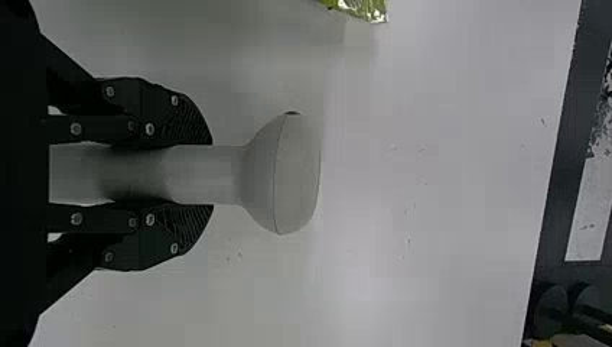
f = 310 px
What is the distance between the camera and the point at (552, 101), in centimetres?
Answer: 36.9 centimetres, roughly.
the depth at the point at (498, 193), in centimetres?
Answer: 34.9 centimetres or so.
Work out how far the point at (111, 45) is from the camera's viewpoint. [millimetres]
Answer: Maybe 187 millimetres.
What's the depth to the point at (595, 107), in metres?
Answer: Somewhere near 1.759 metres.
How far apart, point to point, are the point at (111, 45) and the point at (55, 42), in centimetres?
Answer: Close to 2.7 centimetres.
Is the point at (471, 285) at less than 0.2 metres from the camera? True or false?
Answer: false
